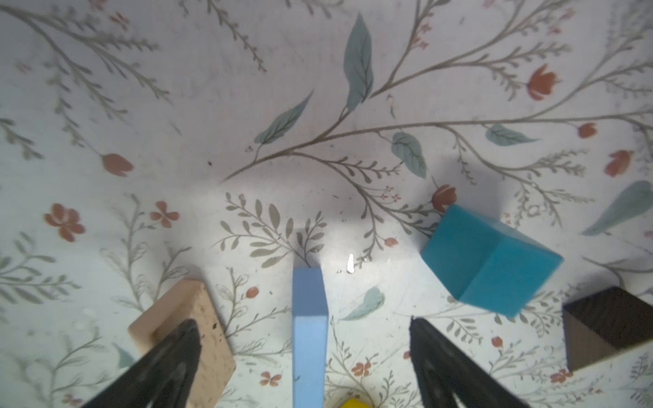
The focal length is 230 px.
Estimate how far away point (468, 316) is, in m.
0.132
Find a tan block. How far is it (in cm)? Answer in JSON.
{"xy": [190, 313], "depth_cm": 10.4}
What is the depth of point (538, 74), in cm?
8.9
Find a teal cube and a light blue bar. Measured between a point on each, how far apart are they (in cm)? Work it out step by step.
Teal cube: at (490, 257), depth ~ 8.3 cm
Light blue bar: at (308, 336), depth ~ 9.4 cm
Offset in the image plane ~ 7.4 cm
Depth offset = 9.4 - 8.3 = 1.1 cm
Total distance = sqrt(offset in the image plane**2 + depth offset**2) = sqrt(7.4**2 + 1.1**2) = 7.5 cm
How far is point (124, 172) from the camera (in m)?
0.098
